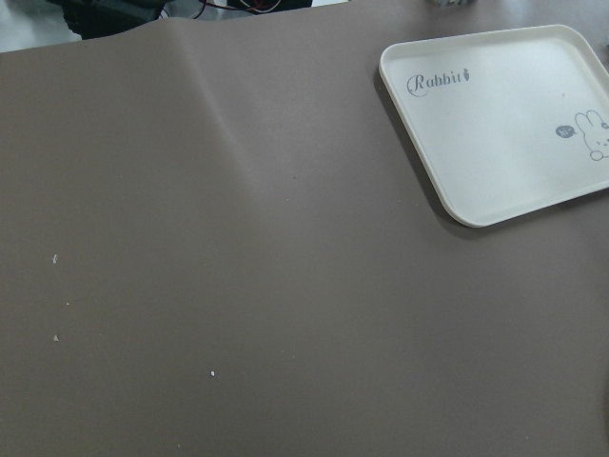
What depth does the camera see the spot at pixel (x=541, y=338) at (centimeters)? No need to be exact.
40 centimeters

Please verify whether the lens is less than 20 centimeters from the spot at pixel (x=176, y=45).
no

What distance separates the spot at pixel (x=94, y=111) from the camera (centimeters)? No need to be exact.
39 centimeters

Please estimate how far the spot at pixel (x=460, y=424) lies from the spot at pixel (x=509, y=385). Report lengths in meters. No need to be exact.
0.06 meters

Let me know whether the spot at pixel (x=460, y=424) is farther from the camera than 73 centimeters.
no

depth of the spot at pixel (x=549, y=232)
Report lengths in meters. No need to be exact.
0.45 meters

